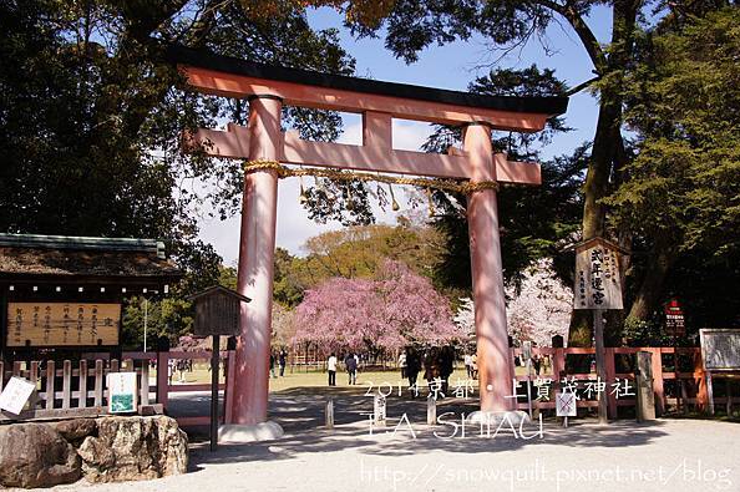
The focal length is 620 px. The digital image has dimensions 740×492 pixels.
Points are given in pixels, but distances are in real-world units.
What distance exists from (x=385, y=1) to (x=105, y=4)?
4980 mm

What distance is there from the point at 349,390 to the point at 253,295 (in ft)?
45.8

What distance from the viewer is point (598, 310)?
41.2 feet

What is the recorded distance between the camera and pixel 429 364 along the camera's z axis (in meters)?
19.8

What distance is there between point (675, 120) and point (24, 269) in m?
11.9

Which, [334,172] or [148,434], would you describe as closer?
[148,434]

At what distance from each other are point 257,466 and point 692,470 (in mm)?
5423

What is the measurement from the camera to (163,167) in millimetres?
10906

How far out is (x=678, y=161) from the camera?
11980mm

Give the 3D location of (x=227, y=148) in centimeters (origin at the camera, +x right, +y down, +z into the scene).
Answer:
(-262, -178, 1136)

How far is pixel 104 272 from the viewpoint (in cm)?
841

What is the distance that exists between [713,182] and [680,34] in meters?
4.53

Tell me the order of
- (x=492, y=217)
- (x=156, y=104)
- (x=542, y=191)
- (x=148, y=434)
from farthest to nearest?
(x=542, y=191) → (x=492, y=217) → (x=156, y=104) → (x=148, y=434)

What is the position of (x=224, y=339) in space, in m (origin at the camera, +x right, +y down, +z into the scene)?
(-2.73, 1.76, 11.65)

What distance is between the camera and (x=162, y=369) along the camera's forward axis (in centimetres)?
1070

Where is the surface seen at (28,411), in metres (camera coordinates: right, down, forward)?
(-4.13, 2.00, 7.49)

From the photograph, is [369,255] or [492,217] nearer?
[492,217]

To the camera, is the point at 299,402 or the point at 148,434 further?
the point at 299,402

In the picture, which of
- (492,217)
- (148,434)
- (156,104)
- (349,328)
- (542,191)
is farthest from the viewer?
(349,328)

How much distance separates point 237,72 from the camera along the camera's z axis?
444 inches

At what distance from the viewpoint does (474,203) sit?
1310cm

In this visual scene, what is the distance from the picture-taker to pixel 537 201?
16522 millimetres

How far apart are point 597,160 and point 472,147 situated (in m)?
3.93
